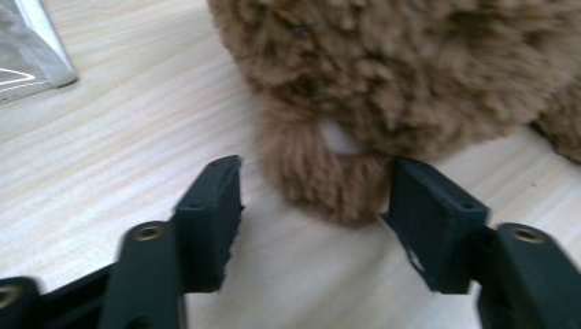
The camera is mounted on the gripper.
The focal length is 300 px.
Query: Is the distance from the camera to the point at (551, 32) greater than the distance to the point at (440, 303)?
Result: No
Query: Can you tell me which is farther away, the point at (576, 221) or the point at (77, 30)?
Result: point at (77, 30)
Query: At what distance from the camera does the point at (198, 178) appear, in centimetres? Number only.
Result: 8.2
Query: 20 cm: is the point at (532, 150) farther than that from the camera?
Result: No
Query: Need depth of the point at (311, 165) from the camera. Give it in centimetres. Number only.
Result: 8.9
